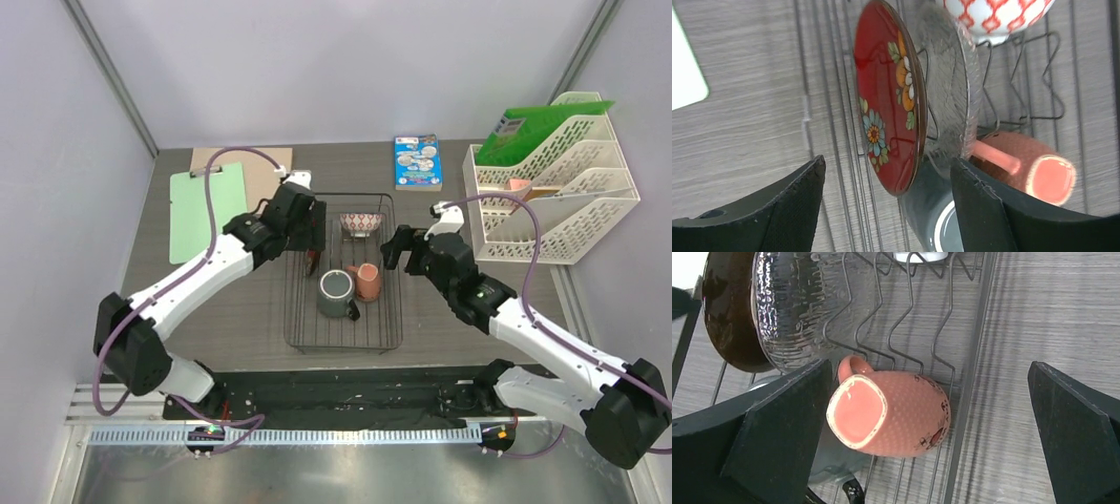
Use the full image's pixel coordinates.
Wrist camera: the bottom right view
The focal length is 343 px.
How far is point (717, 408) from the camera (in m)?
0.089
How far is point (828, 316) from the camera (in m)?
0.277
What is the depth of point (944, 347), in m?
0.328
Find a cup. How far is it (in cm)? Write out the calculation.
Pixel: (895, 415)
Opposite edges: (876, 455), (902, 370)
Size in the image = sqrt((902 - 876)**2 + (455 - 370)**2) = 89 px
True size ~ 6.2 cm
Depth = focal length * true size / size in the image = 343 * 6.2 / 89 = 23.9 cm
